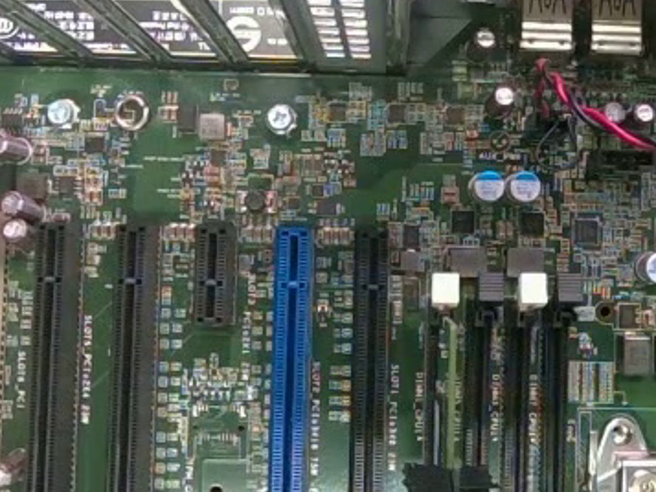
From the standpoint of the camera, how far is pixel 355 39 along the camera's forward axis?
17.0 centimetres

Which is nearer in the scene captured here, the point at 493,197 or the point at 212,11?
the point at 212,11

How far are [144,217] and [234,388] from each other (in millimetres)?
52

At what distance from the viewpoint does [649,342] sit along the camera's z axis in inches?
7.32

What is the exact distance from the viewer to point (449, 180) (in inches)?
7.67

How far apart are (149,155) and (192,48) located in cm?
3.2

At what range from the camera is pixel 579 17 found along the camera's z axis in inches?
7.10

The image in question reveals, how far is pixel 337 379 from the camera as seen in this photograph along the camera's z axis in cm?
19.6

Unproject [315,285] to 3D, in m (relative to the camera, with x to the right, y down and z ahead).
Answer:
(-0.003, 0.010, 0.197)

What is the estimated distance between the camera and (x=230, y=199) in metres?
0.200

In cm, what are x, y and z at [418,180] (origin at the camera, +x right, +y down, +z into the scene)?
(2.5, -1.8, 19.6)

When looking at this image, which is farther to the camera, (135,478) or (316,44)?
(135,478)

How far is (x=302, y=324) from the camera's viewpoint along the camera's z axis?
19.4 cm

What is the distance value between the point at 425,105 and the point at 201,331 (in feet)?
0.282

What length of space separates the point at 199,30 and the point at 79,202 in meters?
0.063

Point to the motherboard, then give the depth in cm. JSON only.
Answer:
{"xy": [195, 175], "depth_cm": 20.1}

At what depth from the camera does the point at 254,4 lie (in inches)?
5.93
